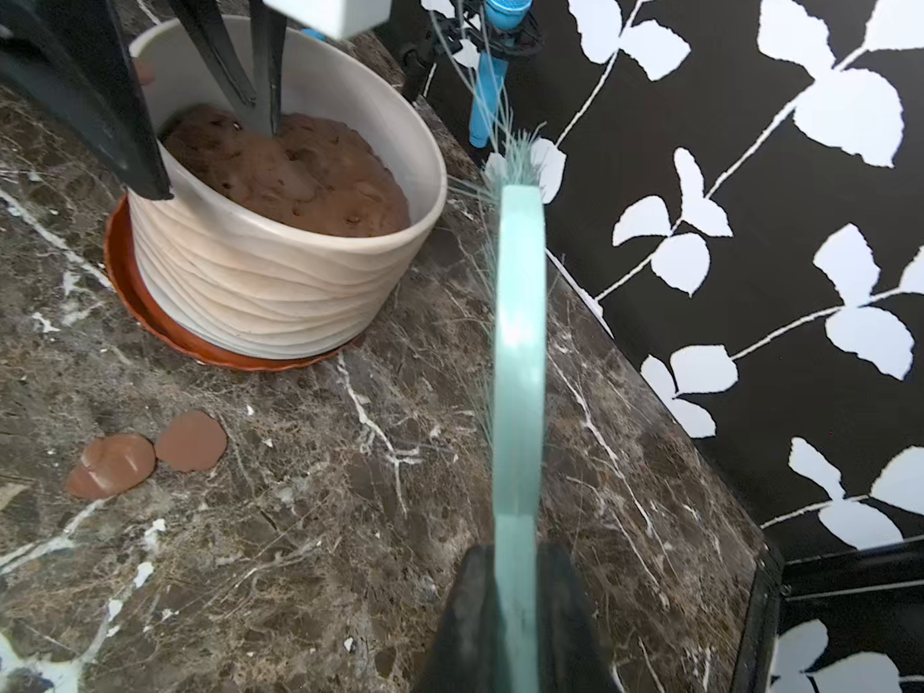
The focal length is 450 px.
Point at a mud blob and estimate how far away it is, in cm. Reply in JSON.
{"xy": [116, 462], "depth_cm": 29.3}
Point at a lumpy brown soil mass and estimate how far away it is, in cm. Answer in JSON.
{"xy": [310, 177], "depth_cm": 35.7}
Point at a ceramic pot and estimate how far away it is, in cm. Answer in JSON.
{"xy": [271, 288], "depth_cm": 28.6}
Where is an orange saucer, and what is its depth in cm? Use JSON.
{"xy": [120, 255], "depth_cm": 34.2}
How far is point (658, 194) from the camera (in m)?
0.59
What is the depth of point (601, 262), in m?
0.68
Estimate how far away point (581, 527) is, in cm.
47.2
